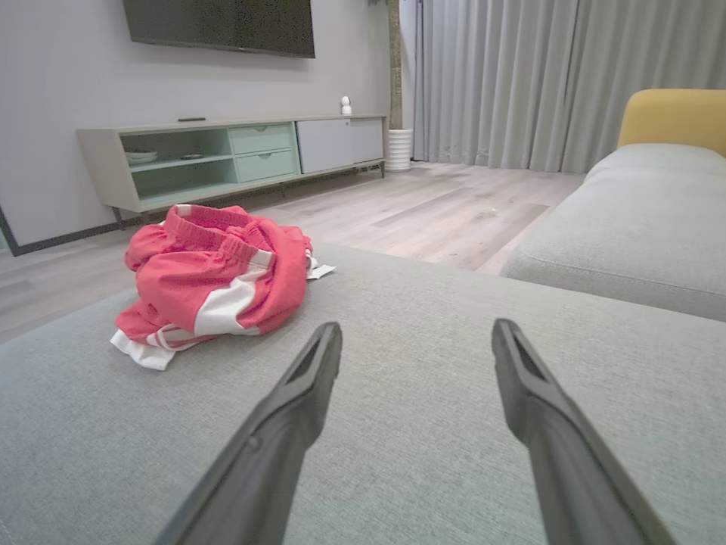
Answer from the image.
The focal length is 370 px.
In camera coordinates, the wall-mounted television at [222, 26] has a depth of 2.312 metres.
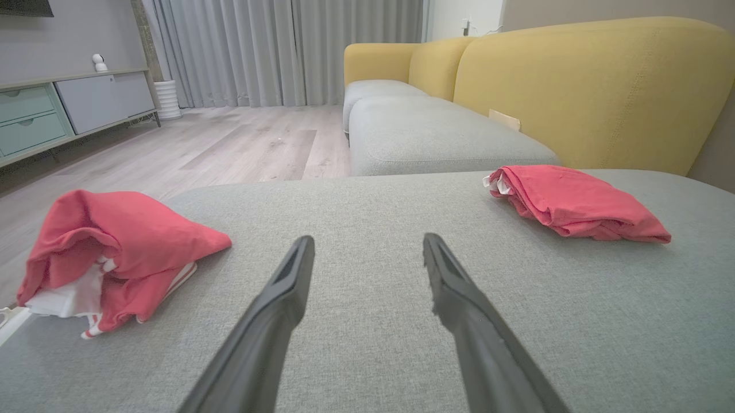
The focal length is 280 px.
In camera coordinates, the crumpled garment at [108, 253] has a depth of 0.207 metres.
